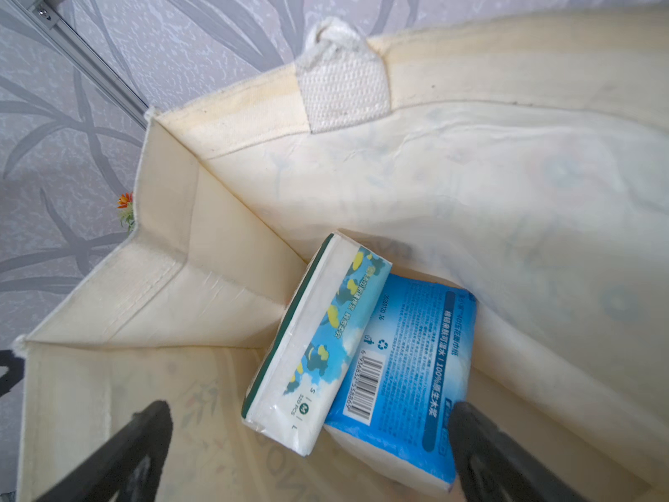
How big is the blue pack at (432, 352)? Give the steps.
True size ≈ 12.5 cm
Edges: (388, 452), (460, 289)
Size in the image = √((460 − 388)² + (452 − 289)²) = 178 px
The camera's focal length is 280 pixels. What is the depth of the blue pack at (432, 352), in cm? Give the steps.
Depth = focal length × true size ÷ size in the image = 280 × 12.5 ÷ 178 = 19.7 cm
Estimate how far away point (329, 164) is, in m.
0.158
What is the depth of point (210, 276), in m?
0.157
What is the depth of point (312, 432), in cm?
18.5
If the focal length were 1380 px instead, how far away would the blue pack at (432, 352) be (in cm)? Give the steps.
Depth = focal length × true size ÷ size in the image = 1380 × 12.5 ÷ 178 = 96.9 cm
